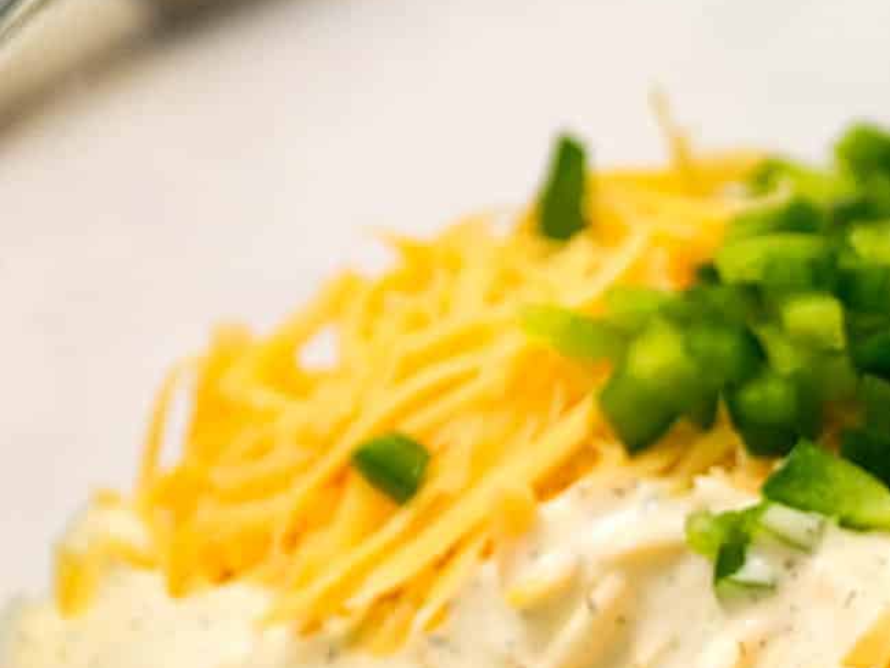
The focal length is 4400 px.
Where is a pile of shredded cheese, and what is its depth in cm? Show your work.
Pixel: (407, 382)
Edges: (67, 609), (749, 165)
Apparent span = √((749 − 67)² + (609 − 165)²) = 814 px
Real span ≈ 10.0 cm
Distance from the camera = focal length × real span / apparent span = 4400 × 10.0 / 814 = 54.1 cm
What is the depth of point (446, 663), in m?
0.520
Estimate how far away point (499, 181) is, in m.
0.650
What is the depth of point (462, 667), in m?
0.519
